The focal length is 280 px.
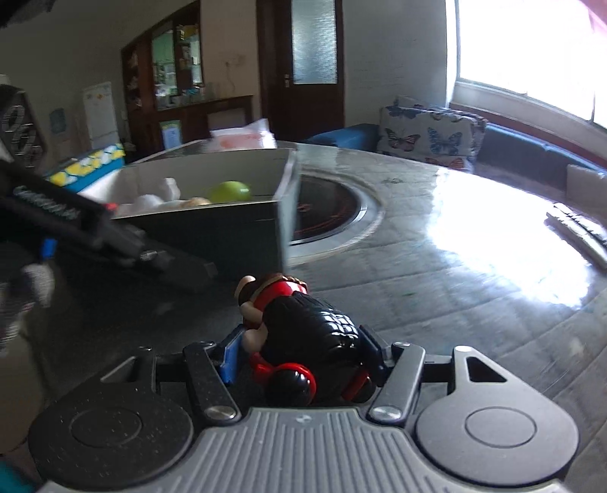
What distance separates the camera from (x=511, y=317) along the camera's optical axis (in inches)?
7.42

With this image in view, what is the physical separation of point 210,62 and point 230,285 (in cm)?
312.0

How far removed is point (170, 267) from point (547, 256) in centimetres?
39.8

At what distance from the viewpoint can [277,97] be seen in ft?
7.824

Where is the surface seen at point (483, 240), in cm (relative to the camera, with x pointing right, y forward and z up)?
(21.4, 28.8, 2.7)

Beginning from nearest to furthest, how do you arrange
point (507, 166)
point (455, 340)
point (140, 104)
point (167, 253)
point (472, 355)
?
point (472, 355) < point (167, 253) < point (455, 340) < point (507, 166) < point (140, 104)

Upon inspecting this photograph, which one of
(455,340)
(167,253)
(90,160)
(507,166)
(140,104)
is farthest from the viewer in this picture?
(140,104)

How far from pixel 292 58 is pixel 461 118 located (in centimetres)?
174.1

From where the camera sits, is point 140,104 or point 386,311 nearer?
point 386,311

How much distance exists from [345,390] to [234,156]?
334mm

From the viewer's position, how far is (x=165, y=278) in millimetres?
135

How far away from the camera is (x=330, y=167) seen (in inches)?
20.10

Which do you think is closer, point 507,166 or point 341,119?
point 507,166

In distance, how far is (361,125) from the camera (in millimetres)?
1682

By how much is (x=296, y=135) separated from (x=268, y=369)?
267.0cm

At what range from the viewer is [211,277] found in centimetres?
15.1

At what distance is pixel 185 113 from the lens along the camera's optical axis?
198.5 centimetres

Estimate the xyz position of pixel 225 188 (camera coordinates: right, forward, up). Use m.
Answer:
(-0.085, 0.287, 0.080)

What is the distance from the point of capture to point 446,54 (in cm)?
132.1

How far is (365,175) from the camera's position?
46.8 centimetres

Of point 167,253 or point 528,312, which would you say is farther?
point 528,312

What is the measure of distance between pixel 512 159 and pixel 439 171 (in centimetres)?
136.6

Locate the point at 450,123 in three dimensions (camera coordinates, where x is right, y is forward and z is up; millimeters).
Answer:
(824, 1297, 791)
